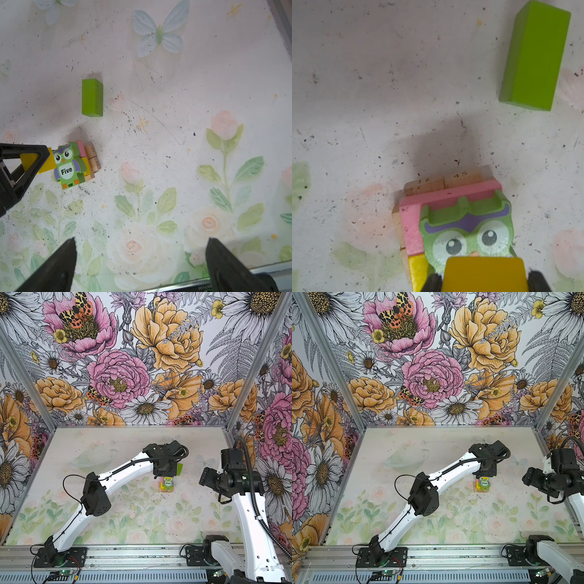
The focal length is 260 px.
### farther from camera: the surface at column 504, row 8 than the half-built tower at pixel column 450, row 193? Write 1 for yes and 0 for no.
1

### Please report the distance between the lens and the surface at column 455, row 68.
18.7 cm

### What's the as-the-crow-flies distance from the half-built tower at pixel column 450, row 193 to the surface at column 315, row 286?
12.3 cm

